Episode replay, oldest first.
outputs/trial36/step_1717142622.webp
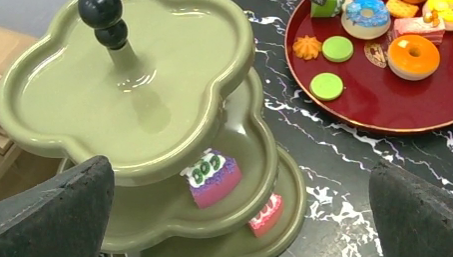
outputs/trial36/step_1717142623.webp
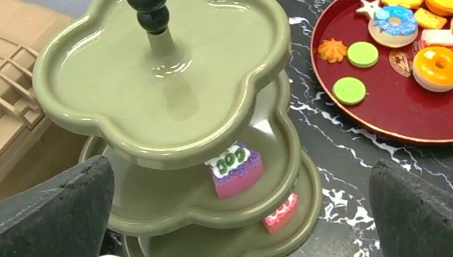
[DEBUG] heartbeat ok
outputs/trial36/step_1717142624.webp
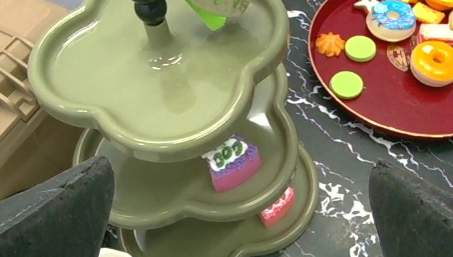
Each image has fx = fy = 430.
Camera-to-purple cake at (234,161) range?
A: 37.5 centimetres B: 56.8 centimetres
A: 37.5 centimetres
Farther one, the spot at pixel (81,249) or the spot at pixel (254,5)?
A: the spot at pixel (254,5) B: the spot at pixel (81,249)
A: the spot at pixel (254,5)
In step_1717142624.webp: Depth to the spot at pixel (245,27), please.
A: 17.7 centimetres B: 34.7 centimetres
B: 34.7 centimetres
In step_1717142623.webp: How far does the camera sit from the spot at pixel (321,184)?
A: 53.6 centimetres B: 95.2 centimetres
A: 53.6 centimetres
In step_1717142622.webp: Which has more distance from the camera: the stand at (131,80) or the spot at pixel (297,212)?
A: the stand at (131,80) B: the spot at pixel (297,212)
B: the spot at pixel (297,212)
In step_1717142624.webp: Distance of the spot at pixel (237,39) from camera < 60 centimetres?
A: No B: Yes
B: Yes
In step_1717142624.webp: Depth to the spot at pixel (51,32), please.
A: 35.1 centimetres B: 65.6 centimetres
A: 35.1 centimetres
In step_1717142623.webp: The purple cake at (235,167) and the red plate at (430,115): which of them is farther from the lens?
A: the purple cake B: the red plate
B: the red plate
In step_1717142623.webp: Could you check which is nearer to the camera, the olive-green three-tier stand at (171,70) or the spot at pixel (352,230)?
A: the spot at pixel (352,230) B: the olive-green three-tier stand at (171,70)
B: the olive-green three-tier stand at (171,70)
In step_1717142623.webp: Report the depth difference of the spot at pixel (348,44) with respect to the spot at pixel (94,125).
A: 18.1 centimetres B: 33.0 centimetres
B: 33.0 centimetres
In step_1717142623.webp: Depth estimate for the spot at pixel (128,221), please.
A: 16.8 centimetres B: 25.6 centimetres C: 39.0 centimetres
C: 39.0 centimetres
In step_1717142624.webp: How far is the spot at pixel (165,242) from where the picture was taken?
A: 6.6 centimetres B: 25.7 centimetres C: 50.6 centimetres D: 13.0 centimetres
C: 50.6 centimetres
